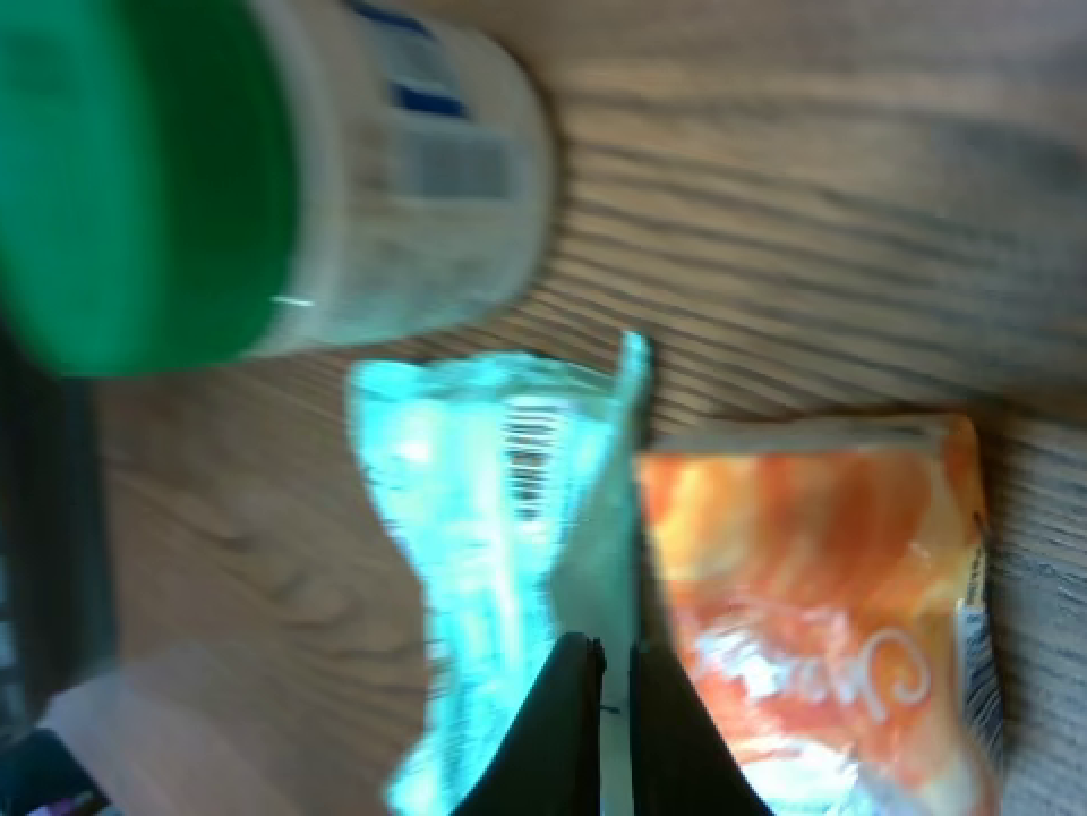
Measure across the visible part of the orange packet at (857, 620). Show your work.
Real size ≈ 5.1 cm
Edges: (671, 635), (984, 610)
Size in the image = √((984 - 671)² + (635 - 610)²) = 314 px
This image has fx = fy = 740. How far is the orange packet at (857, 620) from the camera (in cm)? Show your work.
Depth = focal length × real size / size in the image = 740 × 5.1 / 314 = 12.0 cm
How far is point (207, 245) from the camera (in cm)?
10.2
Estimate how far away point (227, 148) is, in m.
0.10
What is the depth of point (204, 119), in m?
0.10
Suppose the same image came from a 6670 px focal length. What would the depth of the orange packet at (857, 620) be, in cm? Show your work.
Depth = focal length × real size / size in the image = 6670 × 5.1 / 314 = 108.3 cm
